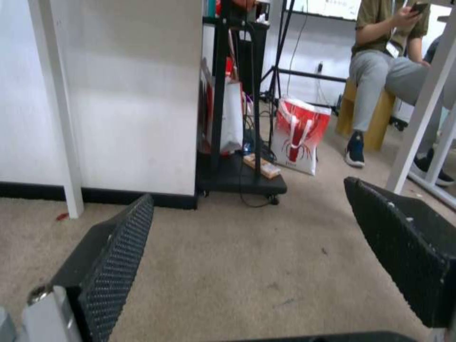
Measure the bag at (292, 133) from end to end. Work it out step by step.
True span ≈ 25.9 cm
Edge pixels: (274, 129), (319, 141)
Span in the image = √((319 − 274)² + (141 − 129)²) = 47 px
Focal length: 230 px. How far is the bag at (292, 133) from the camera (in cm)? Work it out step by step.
Depth = focal length × true span / span in the image = 230 × 25.9 / 47 = 126.7 cm
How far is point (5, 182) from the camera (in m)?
0.840
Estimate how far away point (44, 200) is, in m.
0.872
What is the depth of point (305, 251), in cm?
85.3
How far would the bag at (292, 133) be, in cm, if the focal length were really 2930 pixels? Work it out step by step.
Depth = focal length × true span / span in the image = 2930 × 25.9 / 47 = 1614.6 cm
